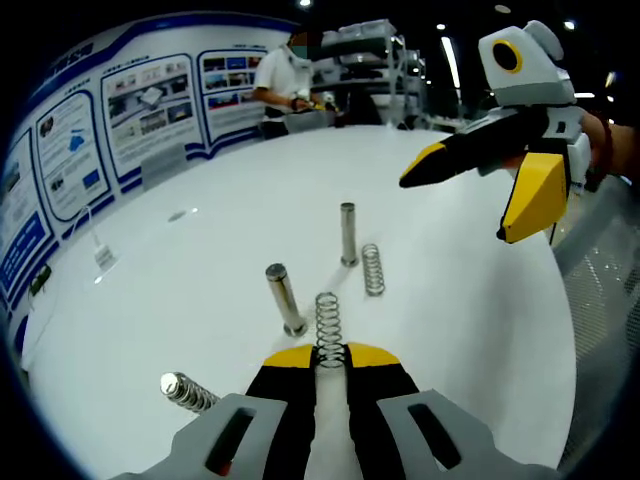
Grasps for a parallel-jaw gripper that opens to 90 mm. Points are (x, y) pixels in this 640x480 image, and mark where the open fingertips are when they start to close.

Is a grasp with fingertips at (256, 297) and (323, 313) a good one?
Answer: Yes

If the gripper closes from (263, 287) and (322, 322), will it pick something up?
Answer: Yes

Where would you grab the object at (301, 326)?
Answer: [[261, 313], [312, 296]]

